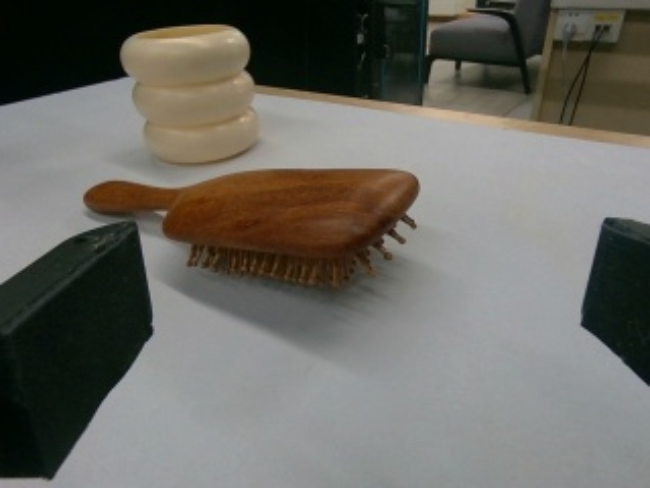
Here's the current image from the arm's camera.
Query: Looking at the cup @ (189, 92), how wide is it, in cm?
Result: 9.7 cm
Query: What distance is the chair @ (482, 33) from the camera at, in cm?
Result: 306.0 cm
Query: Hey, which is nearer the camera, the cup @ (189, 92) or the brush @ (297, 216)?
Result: the brush
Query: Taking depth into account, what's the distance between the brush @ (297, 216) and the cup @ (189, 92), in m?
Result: 0.210 m
